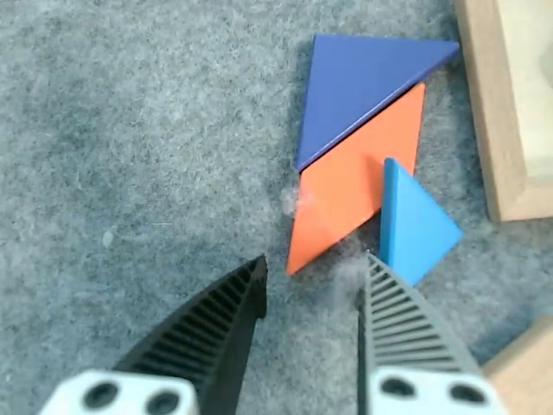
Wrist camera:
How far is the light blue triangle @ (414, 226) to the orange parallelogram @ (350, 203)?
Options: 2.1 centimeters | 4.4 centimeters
2.1 centimeters
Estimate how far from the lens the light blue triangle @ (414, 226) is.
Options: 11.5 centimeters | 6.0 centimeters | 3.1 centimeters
11.5 centimeters
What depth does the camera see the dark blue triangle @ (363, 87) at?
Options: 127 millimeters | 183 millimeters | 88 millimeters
127 millimeters
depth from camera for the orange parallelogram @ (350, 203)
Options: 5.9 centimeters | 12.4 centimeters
12.4 centimeters
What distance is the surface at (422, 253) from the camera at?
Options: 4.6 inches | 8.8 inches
4.6 inches
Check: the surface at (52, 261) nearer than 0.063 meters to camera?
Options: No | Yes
No
